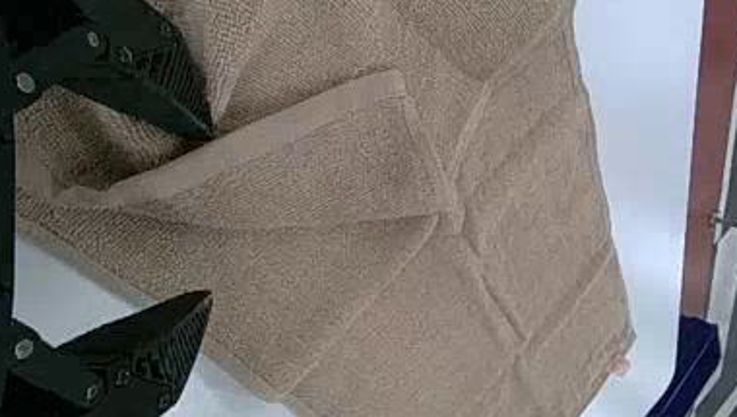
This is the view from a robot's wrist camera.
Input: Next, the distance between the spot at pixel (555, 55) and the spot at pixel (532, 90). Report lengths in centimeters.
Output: Best guess: 3.3 cm.
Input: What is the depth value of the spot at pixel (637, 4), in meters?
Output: The spot at pixel (637, 4) sits about 0.354 m away.
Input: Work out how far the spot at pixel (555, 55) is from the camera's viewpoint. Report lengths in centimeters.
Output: The camera is 31.6 cm from the spot at pixel (555, 55).
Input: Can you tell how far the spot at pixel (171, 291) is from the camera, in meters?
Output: 0.212 m or so.
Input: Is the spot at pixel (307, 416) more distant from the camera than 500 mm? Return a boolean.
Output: False
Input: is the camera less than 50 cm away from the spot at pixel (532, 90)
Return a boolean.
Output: True
